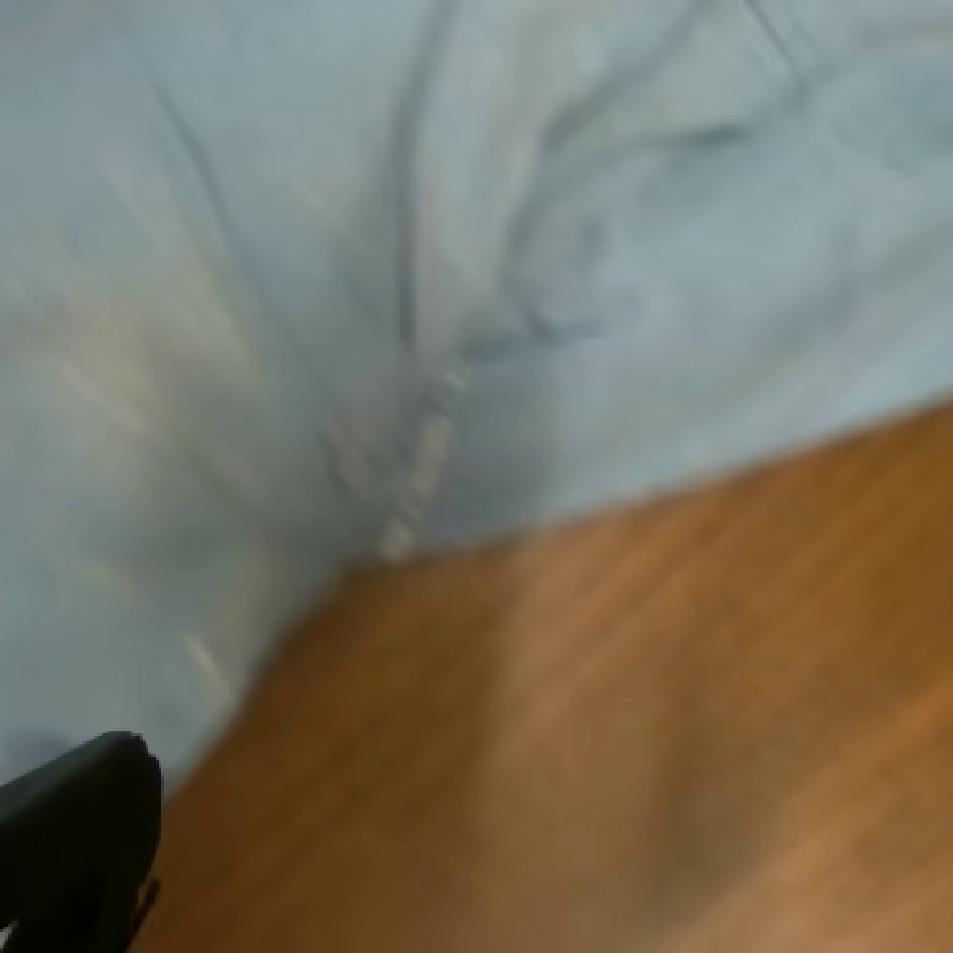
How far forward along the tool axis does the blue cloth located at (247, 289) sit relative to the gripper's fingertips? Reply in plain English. About 4.2 inches along the axis.
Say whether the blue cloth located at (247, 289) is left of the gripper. yes
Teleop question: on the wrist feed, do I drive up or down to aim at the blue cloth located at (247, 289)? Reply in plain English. Nudge it up.
